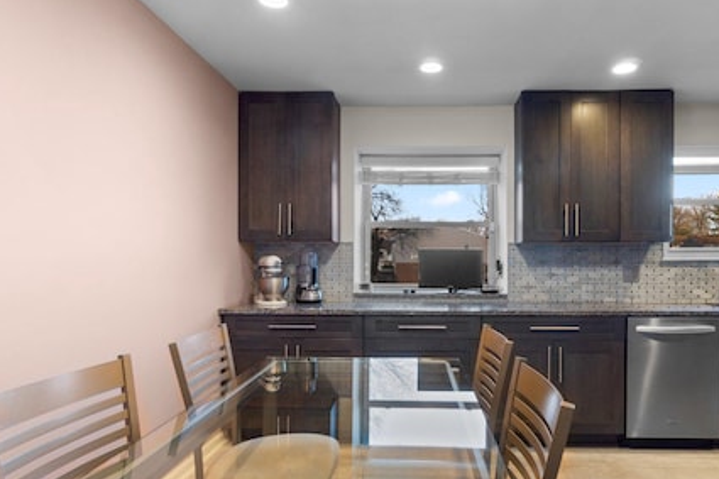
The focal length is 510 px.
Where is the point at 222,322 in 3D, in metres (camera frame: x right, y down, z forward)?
(-0.89, 0.56, 3.52)

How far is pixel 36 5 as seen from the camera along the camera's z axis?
2.06 m

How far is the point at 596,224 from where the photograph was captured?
3.50m

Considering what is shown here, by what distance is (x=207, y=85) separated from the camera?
346 cm

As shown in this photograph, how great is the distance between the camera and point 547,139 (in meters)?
3.60

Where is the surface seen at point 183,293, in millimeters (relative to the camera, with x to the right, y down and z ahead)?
(-976, 318, 3059)

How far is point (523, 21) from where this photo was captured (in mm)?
2655

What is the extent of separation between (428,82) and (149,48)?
171cm

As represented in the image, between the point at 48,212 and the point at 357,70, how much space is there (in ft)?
6.69

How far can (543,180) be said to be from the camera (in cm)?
359

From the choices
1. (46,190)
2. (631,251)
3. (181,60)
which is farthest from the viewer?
(631,251)

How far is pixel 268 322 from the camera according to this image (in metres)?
3.51

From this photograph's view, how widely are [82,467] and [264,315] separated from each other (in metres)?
2.14

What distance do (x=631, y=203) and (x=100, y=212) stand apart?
3.21 m

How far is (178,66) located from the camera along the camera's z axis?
122 inches

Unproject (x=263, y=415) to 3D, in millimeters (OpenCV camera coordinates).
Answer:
(-350, 661, 1941)

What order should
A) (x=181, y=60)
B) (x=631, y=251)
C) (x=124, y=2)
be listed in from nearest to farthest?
(x=124, y=2) < (x=181, y=60) < (x=631, y=251)

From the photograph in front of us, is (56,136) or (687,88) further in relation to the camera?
(687,88)

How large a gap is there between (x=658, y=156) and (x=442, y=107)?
166cm

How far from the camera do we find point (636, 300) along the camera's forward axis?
3.70m

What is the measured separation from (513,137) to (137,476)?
11.5ft

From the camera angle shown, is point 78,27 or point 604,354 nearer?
point 78,27

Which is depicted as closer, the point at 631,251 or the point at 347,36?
the point at 347,36
